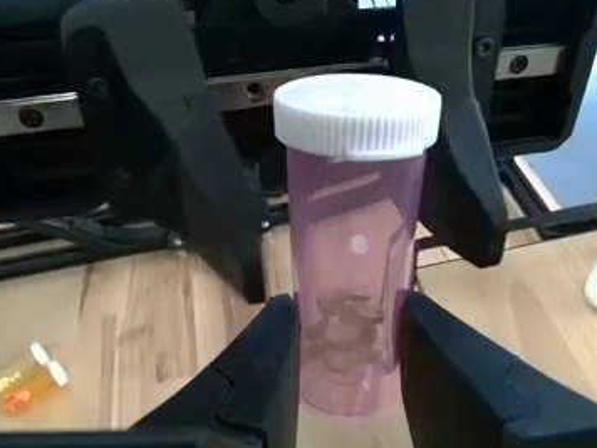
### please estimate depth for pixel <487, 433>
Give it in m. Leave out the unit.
0.064

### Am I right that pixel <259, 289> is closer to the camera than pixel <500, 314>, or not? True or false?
true

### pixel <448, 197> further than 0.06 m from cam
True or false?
true

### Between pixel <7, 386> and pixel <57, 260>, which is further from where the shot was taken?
pixel <57, 260>

